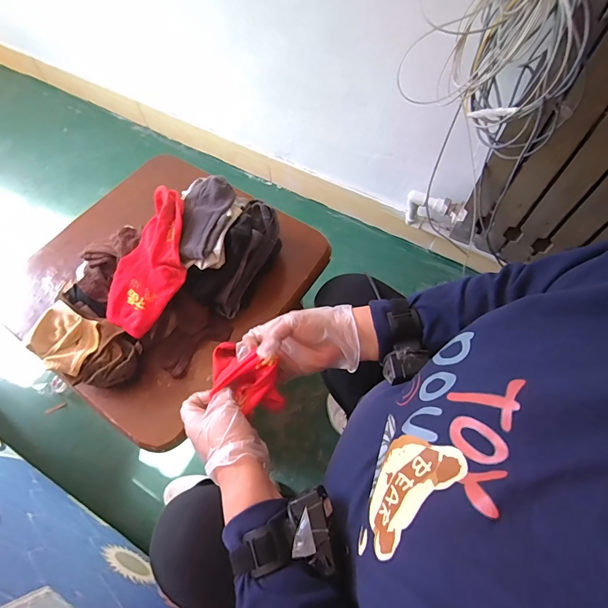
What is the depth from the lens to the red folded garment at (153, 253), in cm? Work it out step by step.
Edge pixels: (179, 193), (112, 324)
Actual size parallel to the image plane ≈ 22.3 cm
Size in the image = √((179 − 112)² + (324 − 193)²) = 147 px
Focal length ≈ 360 px
Distance from the camera = focal length × actual size / size in the image = 360 × 22.3 / 147 = 54.6 cm
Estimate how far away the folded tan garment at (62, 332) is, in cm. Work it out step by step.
Edge pixels: (82, 315), (45, 367)
Actual size parallel to the image plane ≈ 9.3 cm
Size in the image = √((82 − 45)² + (367 − 315)²) = 64 px
Distance from the camera = focal length × actual size / size in the image = 360 × 9.3 / 64 = 52.3 cm
